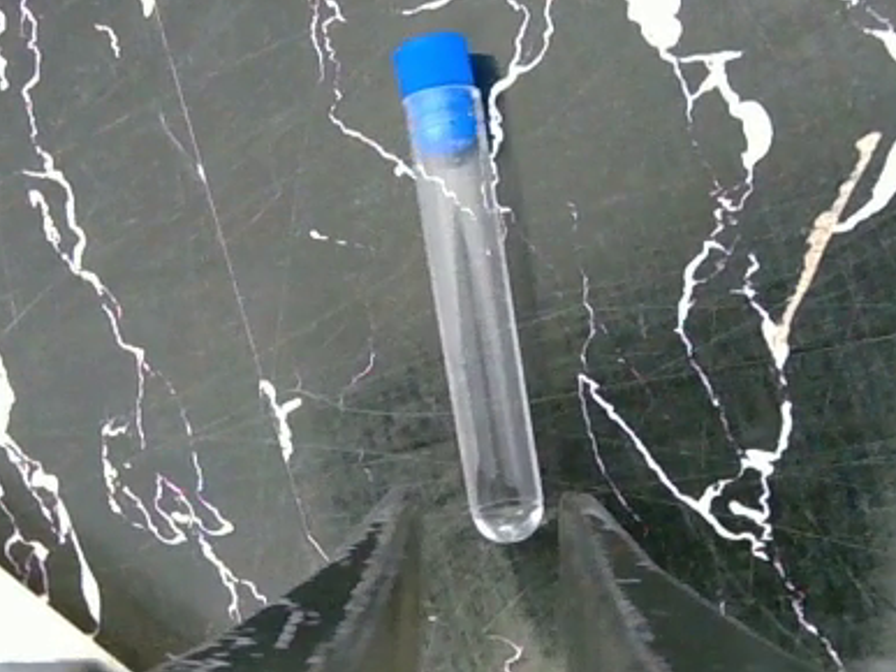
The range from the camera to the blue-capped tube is 0.157 meters.
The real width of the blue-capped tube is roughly 0.013 meters.
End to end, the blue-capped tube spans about 0.087 meters.
